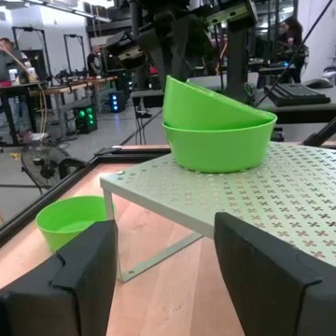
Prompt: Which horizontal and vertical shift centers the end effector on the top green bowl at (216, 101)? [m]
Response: Right 0.067 m; up 0.020 m

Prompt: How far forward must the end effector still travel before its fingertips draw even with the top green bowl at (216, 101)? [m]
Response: 0.198 m

